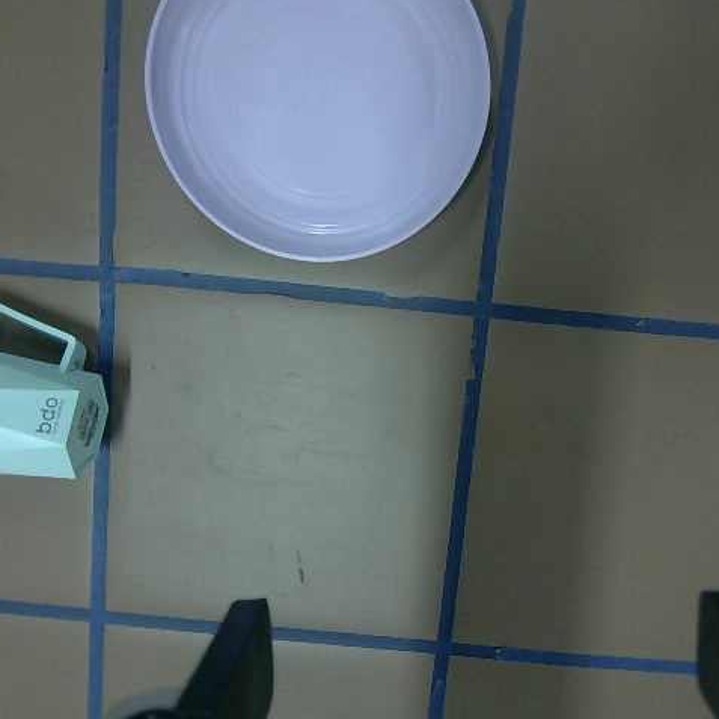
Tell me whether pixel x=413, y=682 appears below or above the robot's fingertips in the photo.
below
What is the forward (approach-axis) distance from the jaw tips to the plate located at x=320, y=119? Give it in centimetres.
28.9
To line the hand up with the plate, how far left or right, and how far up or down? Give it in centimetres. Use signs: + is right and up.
-7.9, +17.3
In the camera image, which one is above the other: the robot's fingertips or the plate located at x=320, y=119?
the plate located at x=320, y=119
